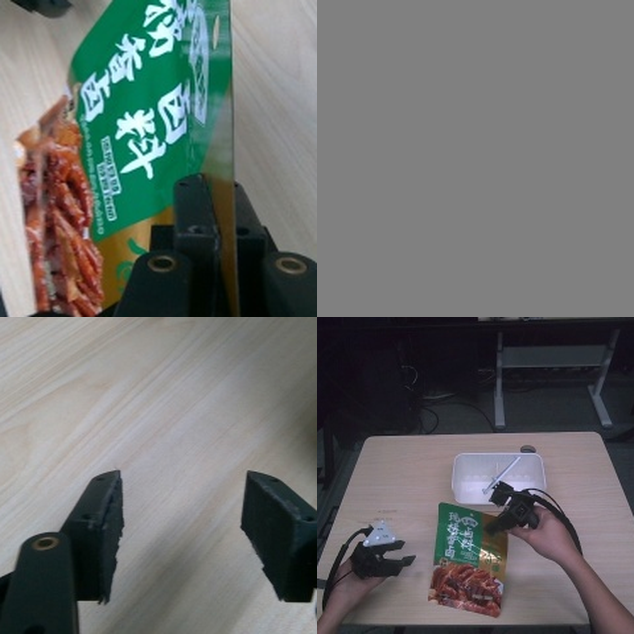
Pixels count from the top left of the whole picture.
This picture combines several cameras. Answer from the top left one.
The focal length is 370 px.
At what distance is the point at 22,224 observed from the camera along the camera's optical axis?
253 millimetres

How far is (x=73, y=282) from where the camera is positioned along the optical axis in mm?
218

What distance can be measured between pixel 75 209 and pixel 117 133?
58 millimetres

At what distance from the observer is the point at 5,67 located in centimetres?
29.4

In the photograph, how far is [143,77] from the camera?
0.19 m

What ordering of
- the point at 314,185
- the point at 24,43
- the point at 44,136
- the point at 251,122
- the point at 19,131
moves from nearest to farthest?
the point at 314,185
the point at 251,122
the point at 44,136
the point at 19,131
the point at 24,43

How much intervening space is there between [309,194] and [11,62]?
0.24m

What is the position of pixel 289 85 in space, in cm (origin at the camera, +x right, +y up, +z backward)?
(8.0, 4.5, -22.6)

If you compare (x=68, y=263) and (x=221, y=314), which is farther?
(x=68, y=263)

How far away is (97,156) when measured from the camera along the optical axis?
0.22 meters

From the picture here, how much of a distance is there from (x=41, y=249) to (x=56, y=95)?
4.42 inches

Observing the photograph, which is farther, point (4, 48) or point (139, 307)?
point (4, 48)

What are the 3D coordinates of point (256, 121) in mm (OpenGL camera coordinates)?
(60, 23, -226)

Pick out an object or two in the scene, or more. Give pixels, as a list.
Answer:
- packet (138, 134)

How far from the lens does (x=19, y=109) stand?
280 mm

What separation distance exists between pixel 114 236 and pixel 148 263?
0.14 meters

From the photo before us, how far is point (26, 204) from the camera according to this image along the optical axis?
0.24m

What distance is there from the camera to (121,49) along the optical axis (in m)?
0.20
